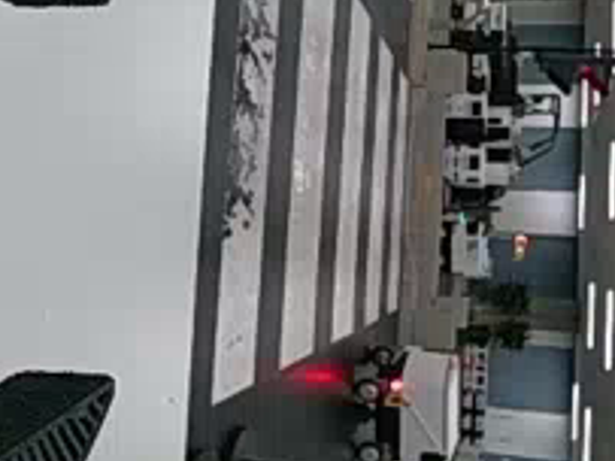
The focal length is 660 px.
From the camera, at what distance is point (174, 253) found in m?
0.602

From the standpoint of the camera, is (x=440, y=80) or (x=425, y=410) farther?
(x=440, y=80)

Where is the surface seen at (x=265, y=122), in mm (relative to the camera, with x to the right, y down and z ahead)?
(-179, -466, 2830)

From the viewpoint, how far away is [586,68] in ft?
19.762

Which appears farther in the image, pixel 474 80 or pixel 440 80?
pixel 474 80

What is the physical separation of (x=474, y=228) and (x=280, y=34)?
267.56 inches

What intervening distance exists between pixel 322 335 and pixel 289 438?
69.5 cm

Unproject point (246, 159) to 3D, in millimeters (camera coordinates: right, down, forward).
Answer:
(-240, -290, 2662)

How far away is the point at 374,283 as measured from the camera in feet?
17.376

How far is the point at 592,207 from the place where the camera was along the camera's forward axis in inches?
479.23

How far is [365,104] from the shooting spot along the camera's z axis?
182.89 inches

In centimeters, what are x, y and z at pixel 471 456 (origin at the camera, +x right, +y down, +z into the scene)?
(310.2, 425.0, 1251.5)

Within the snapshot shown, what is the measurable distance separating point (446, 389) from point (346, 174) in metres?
1.704

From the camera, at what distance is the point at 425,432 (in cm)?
463.1

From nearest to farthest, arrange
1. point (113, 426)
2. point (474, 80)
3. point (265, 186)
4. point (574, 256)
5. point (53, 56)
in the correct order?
point (53, 56) < point (113, 426) < point (265, 186) < point (474, 80) < point (574, 256)

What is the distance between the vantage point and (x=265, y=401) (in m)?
3.057

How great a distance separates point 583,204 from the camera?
1348.5 cm

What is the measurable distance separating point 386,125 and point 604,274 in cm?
696.0

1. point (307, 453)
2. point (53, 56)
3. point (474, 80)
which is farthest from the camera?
point (474, 80)

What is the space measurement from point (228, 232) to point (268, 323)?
2.053 ft

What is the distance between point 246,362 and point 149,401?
2.265m

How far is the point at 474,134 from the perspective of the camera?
910.5 centimetres

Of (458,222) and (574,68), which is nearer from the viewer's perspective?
(574,68)
